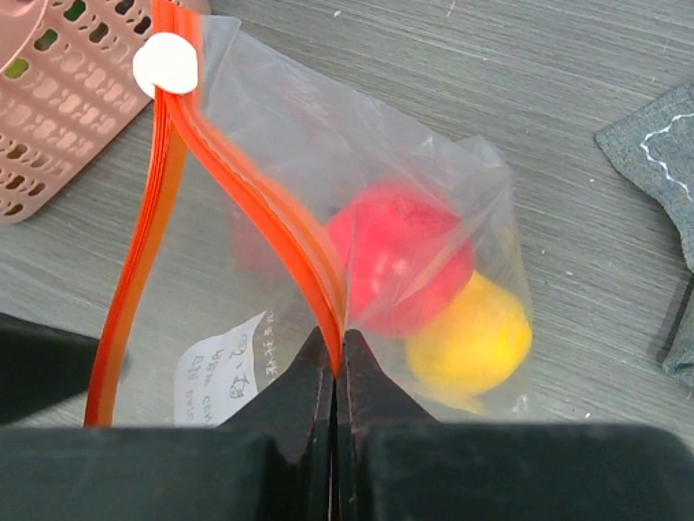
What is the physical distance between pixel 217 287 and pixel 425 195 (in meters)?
0.158

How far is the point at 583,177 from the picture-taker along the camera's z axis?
1.181ft

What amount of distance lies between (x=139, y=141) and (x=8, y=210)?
0.102 m

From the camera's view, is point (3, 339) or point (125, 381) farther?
point (125, 381)

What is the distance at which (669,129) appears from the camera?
0.355m

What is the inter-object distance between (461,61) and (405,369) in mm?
218

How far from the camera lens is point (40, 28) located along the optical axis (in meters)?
0.279

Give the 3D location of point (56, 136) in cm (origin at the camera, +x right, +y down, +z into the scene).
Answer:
(-19.1, -8.2, 35.4)

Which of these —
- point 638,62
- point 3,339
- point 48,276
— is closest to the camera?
point 3,339

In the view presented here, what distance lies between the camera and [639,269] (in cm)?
34.7

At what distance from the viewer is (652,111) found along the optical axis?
35.8cm

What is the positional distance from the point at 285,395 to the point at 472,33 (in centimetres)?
35.7

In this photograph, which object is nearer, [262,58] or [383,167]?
[383,167]

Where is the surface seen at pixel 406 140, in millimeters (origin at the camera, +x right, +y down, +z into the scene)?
(42, -83, 378)

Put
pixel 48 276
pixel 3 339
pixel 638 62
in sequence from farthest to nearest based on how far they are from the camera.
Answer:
pixel 48 276
pixel 638 62
pixel 3 339

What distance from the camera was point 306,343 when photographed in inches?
5.08

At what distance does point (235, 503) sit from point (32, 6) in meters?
0.300

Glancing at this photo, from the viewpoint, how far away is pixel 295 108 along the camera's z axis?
38.9cm

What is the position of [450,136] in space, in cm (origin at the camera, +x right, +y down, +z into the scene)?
(7.2, -8.6, 37.5)

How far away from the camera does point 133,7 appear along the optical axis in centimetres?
31.6

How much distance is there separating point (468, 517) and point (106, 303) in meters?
0.402

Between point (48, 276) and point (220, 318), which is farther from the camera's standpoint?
point (48, 276)

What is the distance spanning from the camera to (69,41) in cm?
30.0
